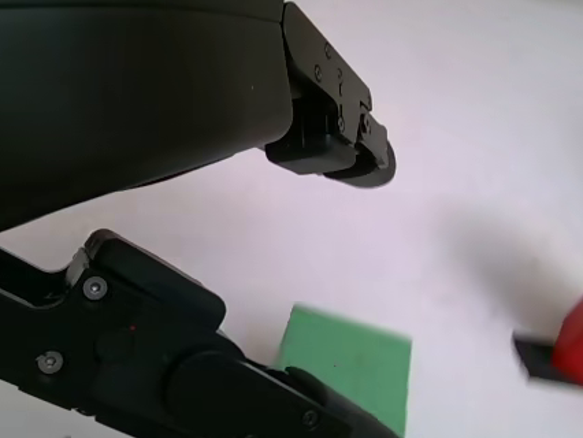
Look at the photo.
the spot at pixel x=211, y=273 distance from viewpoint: 27.2 cm
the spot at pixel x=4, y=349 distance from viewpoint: 7.3 cm
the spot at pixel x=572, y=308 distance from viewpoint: 30.1 cm
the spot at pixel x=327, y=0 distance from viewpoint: 53.3 cm
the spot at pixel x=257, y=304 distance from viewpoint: 26.4 cm
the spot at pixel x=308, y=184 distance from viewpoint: 33.7 cm
